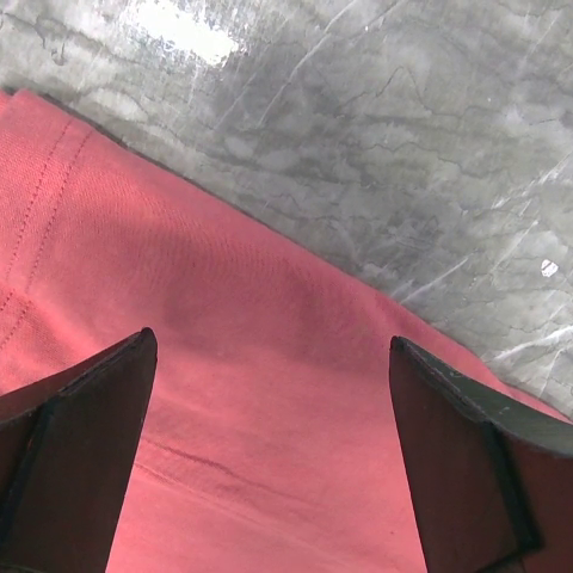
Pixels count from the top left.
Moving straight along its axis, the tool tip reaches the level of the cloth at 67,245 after 2.1 centimeters.
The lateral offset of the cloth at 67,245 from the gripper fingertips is 6.4 centimeters to the left.
